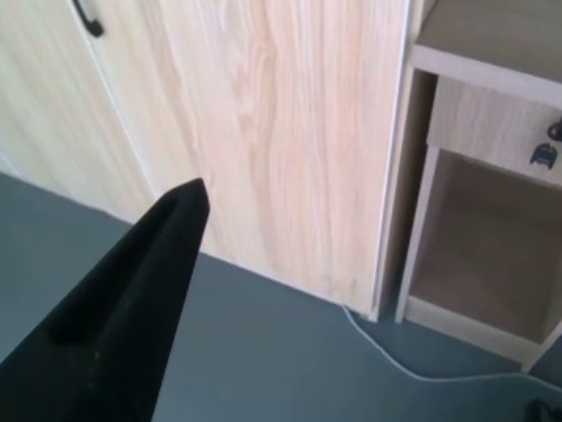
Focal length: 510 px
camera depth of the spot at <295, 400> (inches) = 41
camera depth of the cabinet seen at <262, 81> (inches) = 26
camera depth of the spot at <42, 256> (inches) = 53
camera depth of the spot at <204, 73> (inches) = 27
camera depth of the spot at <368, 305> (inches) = 39
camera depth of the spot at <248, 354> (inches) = 44
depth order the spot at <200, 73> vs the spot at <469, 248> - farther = spot at <469, 248>
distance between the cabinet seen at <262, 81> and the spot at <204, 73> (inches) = 4
